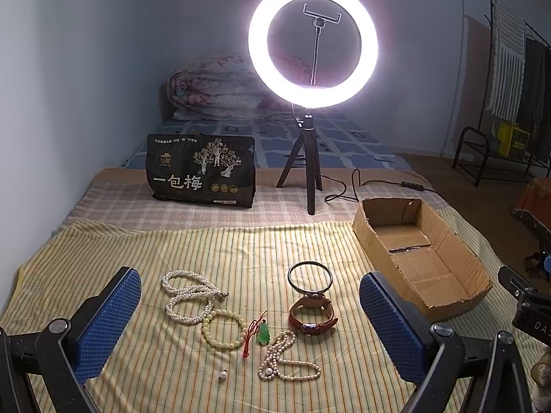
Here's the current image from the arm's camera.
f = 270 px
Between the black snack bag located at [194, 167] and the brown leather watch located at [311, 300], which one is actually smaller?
brown leather watch
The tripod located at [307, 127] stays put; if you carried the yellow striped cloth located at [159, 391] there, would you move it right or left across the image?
right
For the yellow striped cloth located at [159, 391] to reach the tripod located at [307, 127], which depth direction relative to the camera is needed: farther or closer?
farther
